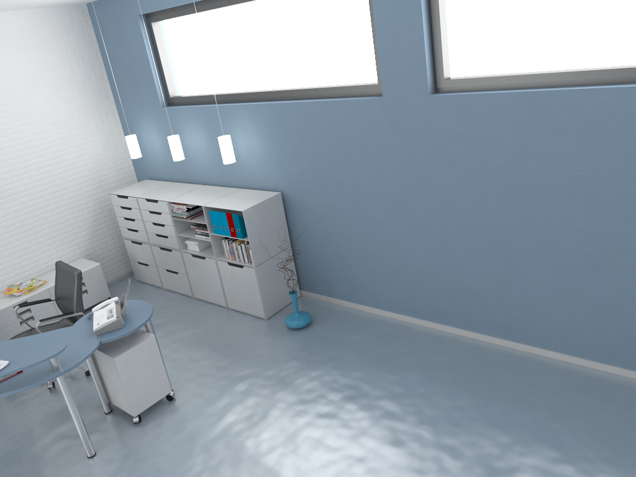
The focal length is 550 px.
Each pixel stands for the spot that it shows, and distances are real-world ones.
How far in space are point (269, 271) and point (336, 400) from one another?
1648 mm

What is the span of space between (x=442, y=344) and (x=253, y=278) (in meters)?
1.86

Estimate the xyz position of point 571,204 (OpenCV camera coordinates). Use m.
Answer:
(1.68, -0.23, 3.66)

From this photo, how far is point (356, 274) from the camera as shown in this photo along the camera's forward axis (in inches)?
204

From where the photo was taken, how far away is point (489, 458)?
3381mm

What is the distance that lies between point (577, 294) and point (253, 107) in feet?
10.5

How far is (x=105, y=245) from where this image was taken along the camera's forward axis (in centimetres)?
677

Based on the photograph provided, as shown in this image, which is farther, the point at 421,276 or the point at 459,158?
the point at 421,276

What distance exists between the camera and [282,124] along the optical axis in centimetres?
503

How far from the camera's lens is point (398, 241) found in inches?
185

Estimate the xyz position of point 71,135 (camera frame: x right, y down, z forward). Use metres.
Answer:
(-2.81, -1.18, 6.28)

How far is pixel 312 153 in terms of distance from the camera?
494 cm

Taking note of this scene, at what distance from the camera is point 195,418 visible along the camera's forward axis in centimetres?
418

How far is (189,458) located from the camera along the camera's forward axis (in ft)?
12.5

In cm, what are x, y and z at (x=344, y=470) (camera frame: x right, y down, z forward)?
(17, 146, 348)

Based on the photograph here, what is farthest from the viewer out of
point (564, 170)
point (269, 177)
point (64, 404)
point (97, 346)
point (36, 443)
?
point (269, 177)

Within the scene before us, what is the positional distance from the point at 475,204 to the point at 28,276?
15.9 ft

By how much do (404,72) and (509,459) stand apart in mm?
2711

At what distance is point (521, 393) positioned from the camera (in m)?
3.87

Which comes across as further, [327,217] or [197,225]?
[197,225]

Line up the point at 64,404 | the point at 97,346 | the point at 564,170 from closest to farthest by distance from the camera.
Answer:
the point at 564,170 → the point at 97,346 → the point at 64,404

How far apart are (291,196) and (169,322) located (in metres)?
1.84

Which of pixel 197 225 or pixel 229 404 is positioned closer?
pixel 229 404
